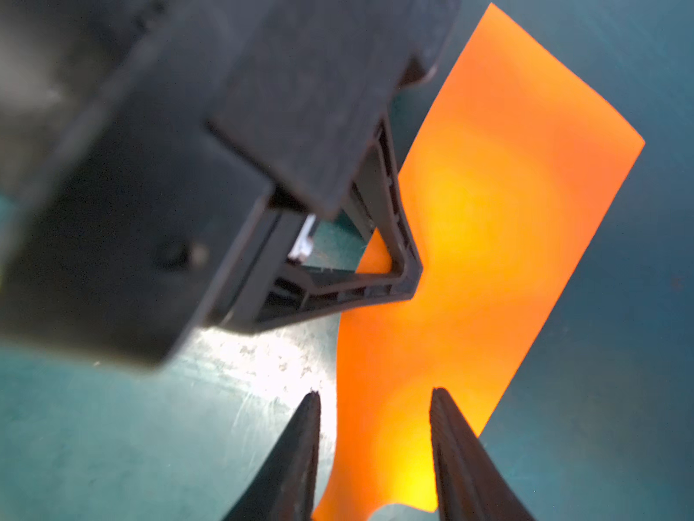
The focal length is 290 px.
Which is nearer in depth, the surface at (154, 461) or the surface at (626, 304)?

The surface at (626, 304)

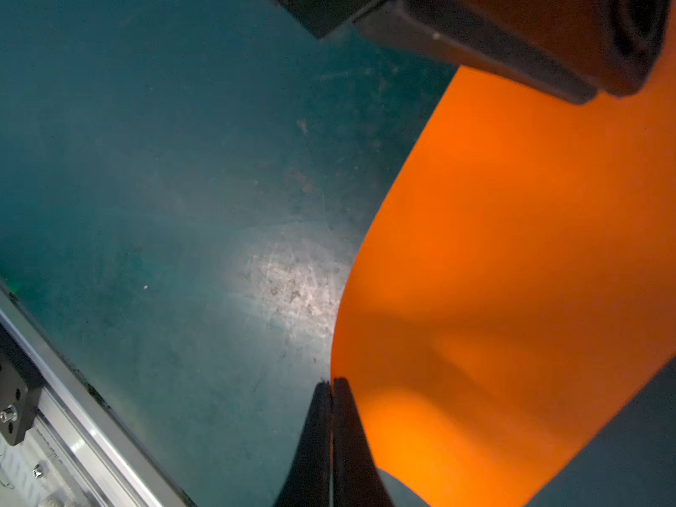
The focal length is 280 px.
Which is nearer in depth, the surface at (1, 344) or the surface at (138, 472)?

The surface at (138, 472)

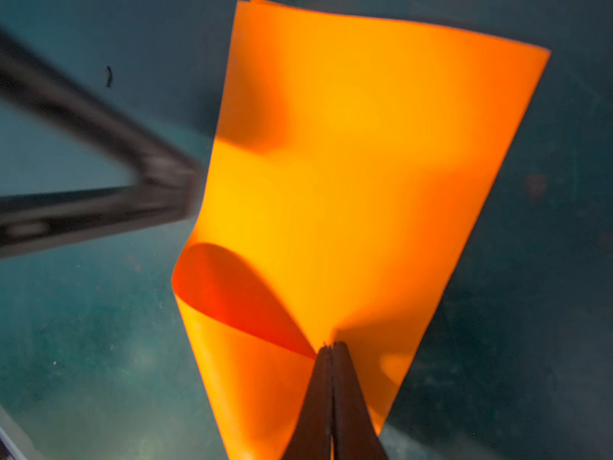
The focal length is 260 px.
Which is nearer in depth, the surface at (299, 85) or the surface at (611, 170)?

The surface at (611, 170)

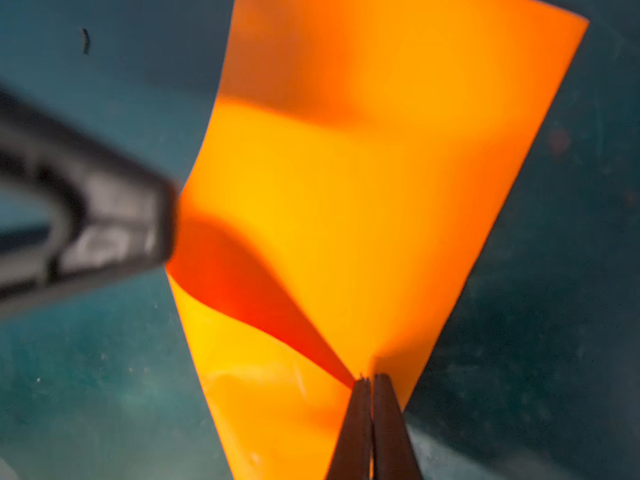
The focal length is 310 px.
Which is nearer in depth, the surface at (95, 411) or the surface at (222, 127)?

The surface at (222, 127)

